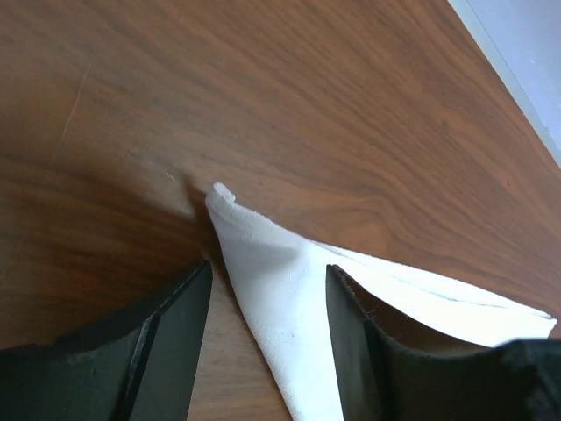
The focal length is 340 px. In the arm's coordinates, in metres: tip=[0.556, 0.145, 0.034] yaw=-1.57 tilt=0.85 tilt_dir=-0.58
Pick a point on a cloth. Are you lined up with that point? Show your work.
Cloth: pixel (275, 267)
Where the gripper would land if lowered vertically: (253, 262)
Gap right in the picture ≈ 0.012 m
Gap up in the picture ≈ -0.004 m
Picture right, in the arm's axes = (cos(yaw), sin(yaw)) = (cos(-1.57), sin(-1.57)) = (0.001, -1.000)
Picture up, in the arm's axes = (-sin(yaw), cos(yaw)) = (1.000, 0.001)
Move = gap right × picture right + gap up × picture up = 0.012 × (0.001, -1.000) + (-0.004) × (1.000, 0.001) = (-0.004, -0.012) m
Goal = tip + move = (0.556, 0.145) + (-0.004, -0.012) = (0.552, 0.133) m
Length of the move = √((-0.004)² + (-0.012)²) = 0.013 m
Lined up (within 0.02 m)? 0.013 < 0.02, so yes
